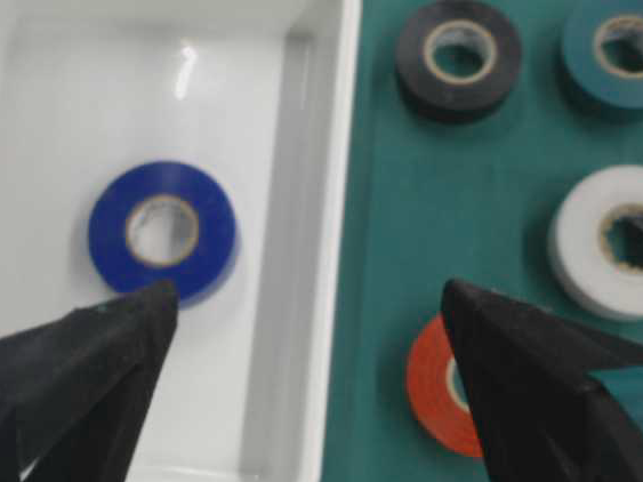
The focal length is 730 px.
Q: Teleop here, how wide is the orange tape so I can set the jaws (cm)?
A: 2.1 cm
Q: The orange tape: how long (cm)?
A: 5.4 cm
